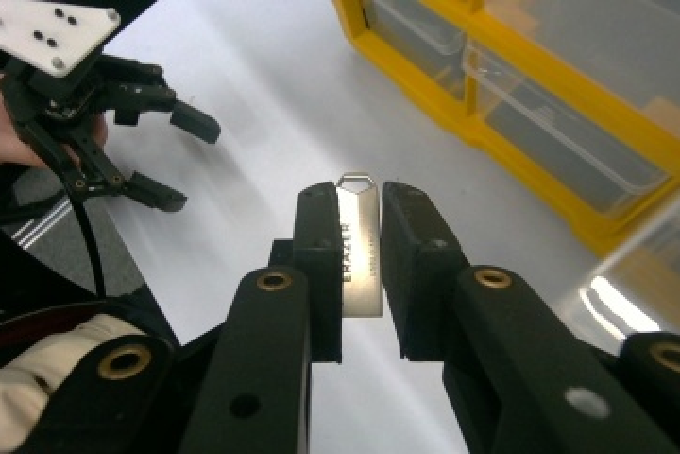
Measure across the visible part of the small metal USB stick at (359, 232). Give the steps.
True span: about 3.5 cm
Edge pixels: (357, 174), (362, 316)
Apparent span = sqrt((362 - 357)^2 + (316 - 174)^2) = 142 px
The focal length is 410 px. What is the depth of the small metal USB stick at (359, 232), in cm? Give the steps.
Distance from the camera = focal length * true span / apparent span = 410 * 3.5 / 142 = 10.1 cm
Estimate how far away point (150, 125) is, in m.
0.415
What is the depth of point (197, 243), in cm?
35.7
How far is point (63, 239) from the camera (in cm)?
129.7
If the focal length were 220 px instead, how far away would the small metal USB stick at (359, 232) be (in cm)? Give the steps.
Distance from the camera = focal length * true span / apparent span = 220 * 3.5 / 142 = 5.4 cm
